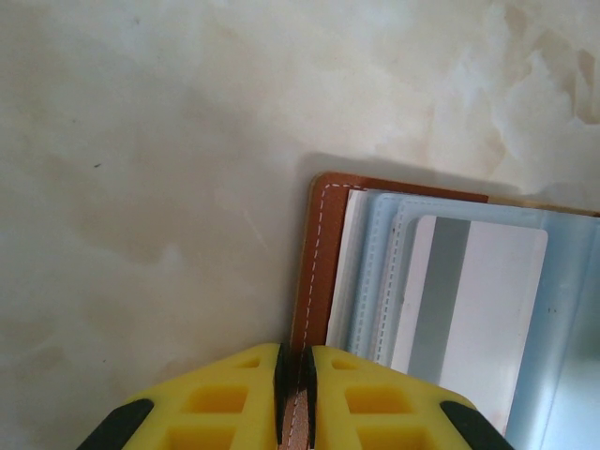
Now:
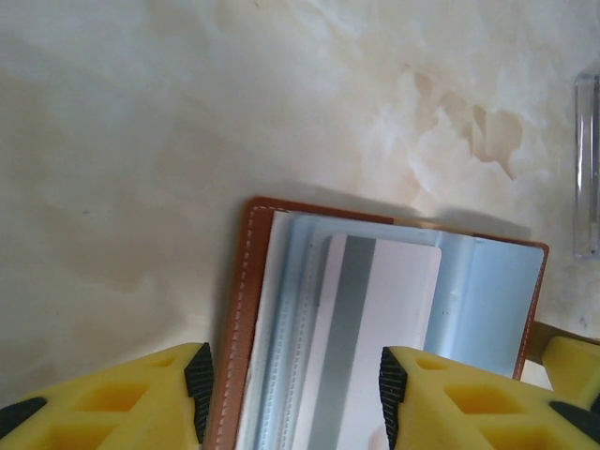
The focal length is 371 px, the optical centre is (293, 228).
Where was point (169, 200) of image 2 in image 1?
[196, 155]
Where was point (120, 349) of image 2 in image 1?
[138, 333]
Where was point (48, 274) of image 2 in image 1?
[52, 239]
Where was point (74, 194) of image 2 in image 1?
[81, 143]
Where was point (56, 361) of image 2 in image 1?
[63, 344]
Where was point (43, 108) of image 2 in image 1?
[42, 33]
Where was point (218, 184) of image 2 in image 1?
[257, 137]
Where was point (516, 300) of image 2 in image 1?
out of view
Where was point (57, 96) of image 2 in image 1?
[59, 18]
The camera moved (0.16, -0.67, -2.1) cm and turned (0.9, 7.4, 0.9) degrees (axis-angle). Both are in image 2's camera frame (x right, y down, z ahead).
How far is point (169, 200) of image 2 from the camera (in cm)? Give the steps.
Same point in image 1: (196, 155)
Lens distortion: small
Without the rotation = (196, 155) rotated by (-0.9, -7.4, -0.9) degrees = (142, 160)
Shift in y = 160 - 200 = -40 px
Pixels from centre = 160 - 228 = -68 px
Depth = (focal length * move down - pixels from centre * move ahead) / shift = (371 * (-0.67) - (-68) * (-2.1)) / (-40) = (-248.57 - 142.8) / (-40) = -391.37 / (-40) = 9.8 cm
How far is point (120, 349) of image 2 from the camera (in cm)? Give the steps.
Same point in image 1: (138, 333)
Lens distortion: small
Without the rotation = (138, 333) rotated by (-0.9, -7.4, -0.9) degrees = (79, 350)
Shift in x = 79 - 120 = -41 px
Pixels from centre = 79 - 293 = -214 px
Depth = (focal length * move right - pixels from centre * move ahead) / shift = (371 * 0.16 - (-214) * (-2.1)) / (-41) = (59.36 - 449.4) / (-41) = -390.04 / (-41) = 9.5 cm
